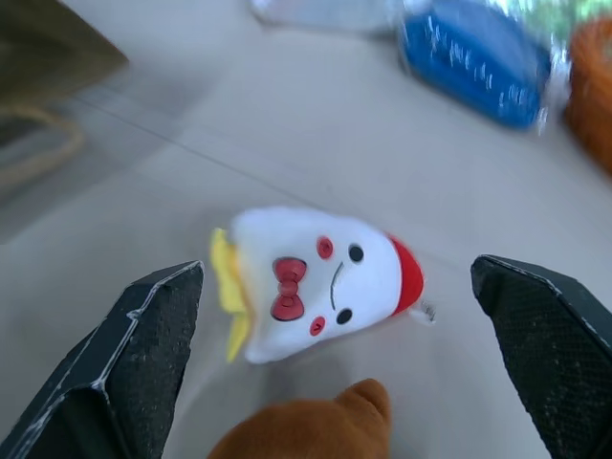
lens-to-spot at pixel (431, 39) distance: 13 inches
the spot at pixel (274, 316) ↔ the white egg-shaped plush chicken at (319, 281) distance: 1 inch
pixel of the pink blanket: not visible
